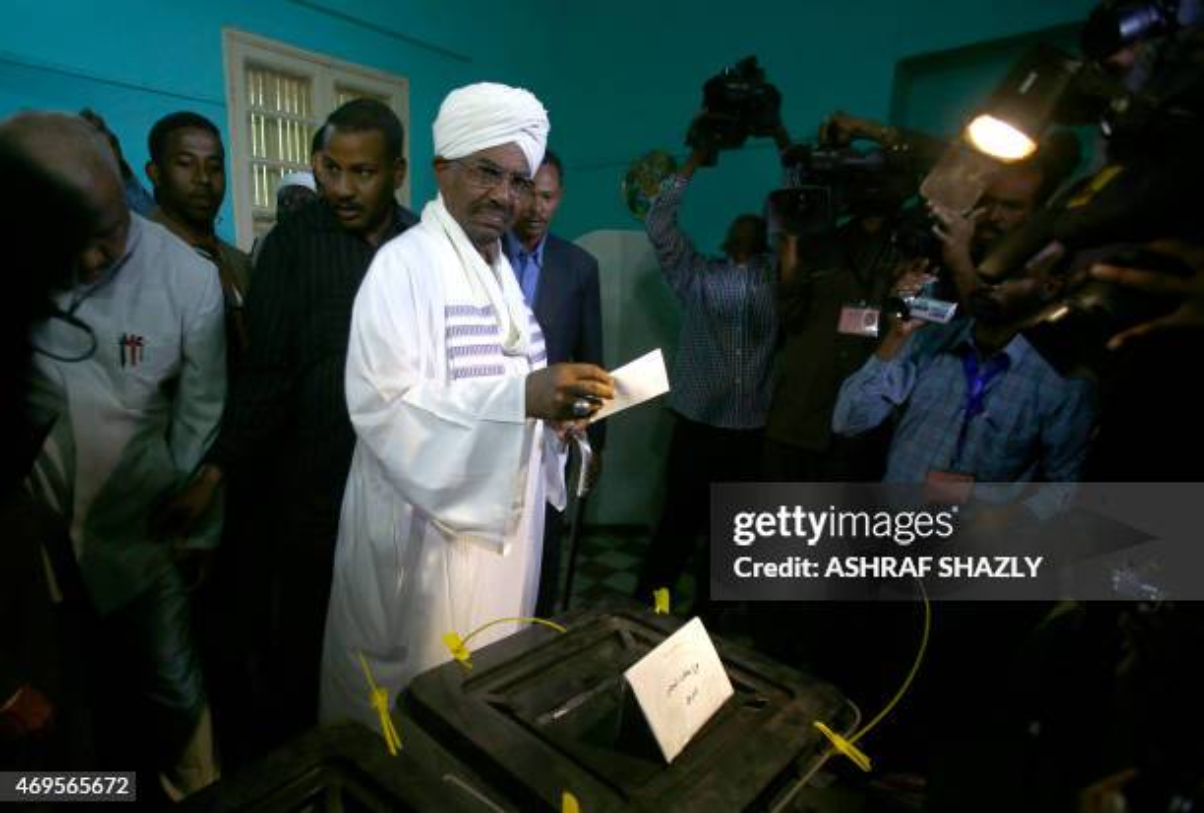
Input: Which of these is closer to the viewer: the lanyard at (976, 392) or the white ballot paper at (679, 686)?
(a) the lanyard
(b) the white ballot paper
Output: b
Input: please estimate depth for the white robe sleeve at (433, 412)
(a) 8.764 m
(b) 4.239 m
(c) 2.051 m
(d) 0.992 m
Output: d
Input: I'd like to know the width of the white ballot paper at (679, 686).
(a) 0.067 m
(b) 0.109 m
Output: b
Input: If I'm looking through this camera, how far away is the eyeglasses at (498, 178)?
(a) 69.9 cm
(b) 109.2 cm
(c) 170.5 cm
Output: b
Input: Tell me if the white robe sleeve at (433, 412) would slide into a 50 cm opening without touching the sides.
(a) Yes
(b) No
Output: a
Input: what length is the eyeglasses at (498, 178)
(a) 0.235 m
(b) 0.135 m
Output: b
